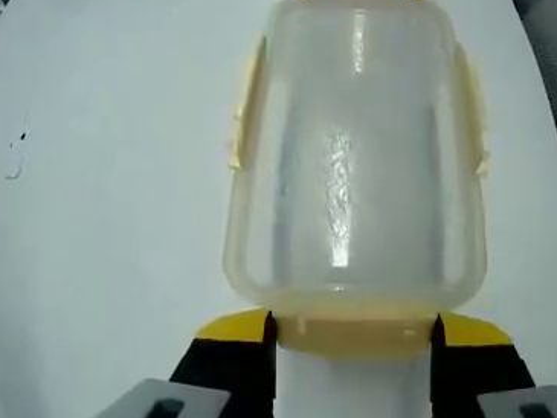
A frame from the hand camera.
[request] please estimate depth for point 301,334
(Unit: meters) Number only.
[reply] 0.117
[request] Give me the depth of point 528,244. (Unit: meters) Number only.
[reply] 0.180
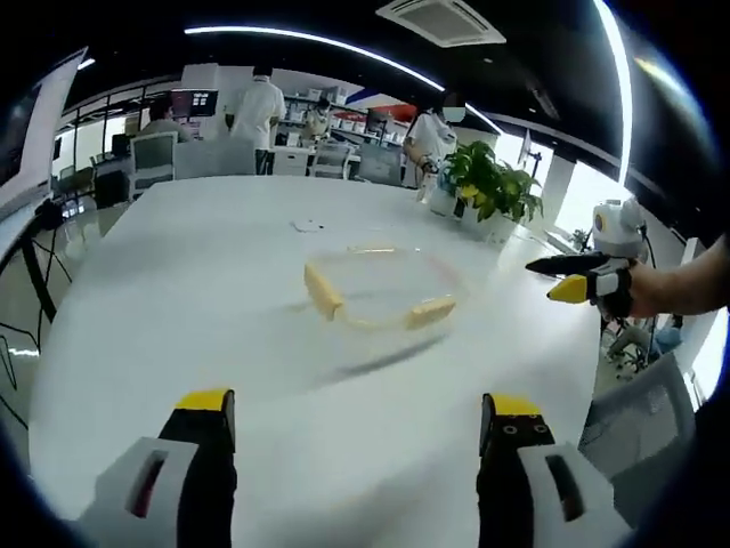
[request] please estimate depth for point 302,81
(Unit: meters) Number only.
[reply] 4.113
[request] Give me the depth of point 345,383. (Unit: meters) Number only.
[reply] 0.210
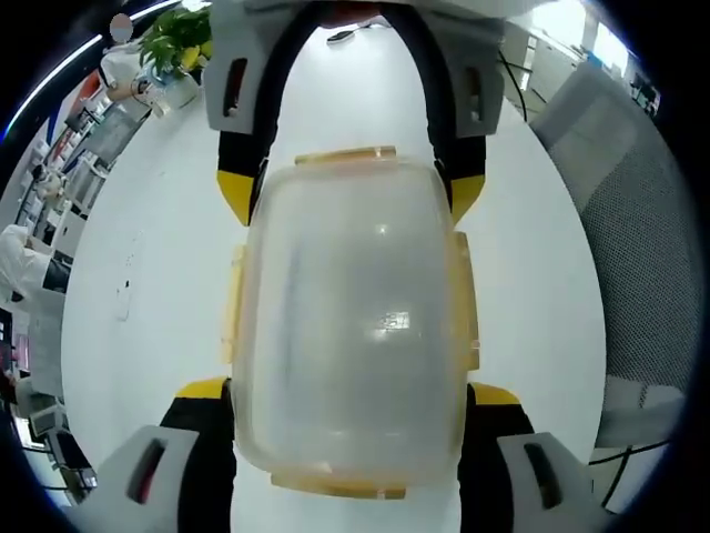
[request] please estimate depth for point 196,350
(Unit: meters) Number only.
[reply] 0.181
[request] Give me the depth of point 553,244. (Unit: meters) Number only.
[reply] 0.161
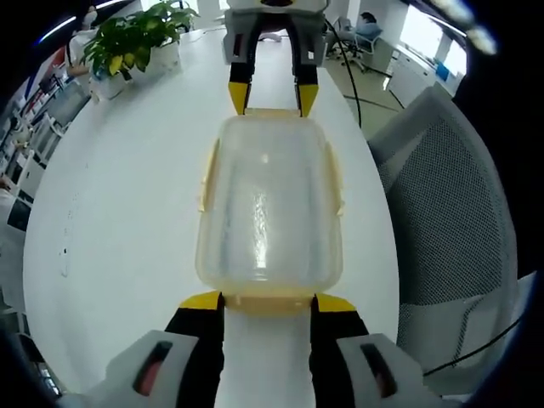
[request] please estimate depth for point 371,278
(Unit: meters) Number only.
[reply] 0.185
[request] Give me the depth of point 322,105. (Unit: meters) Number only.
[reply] 0.304
